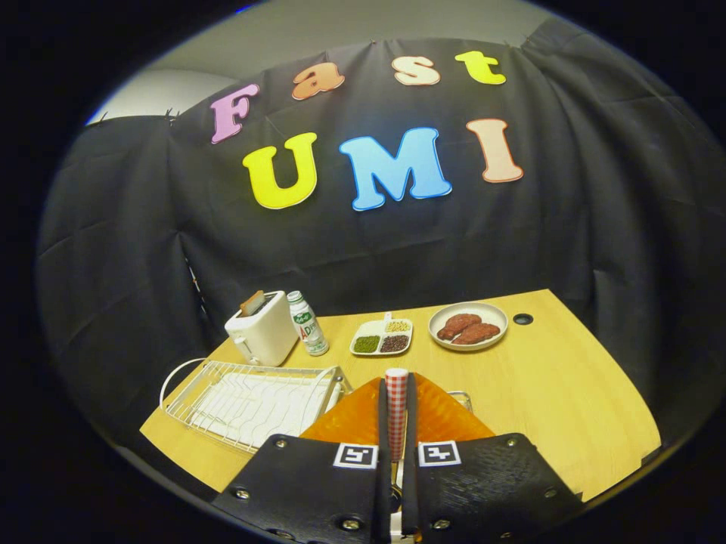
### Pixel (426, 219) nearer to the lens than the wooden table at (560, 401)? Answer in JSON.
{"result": false}

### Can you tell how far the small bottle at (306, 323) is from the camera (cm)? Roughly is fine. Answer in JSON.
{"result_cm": 59}

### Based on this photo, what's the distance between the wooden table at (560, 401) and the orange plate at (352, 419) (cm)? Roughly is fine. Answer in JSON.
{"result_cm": 43}

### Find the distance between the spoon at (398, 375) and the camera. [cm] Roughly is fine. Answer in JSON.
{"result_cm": 12}

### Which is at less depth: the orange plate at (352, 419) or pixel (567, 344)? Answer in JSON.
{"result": "orange plate at (352, 419)"}

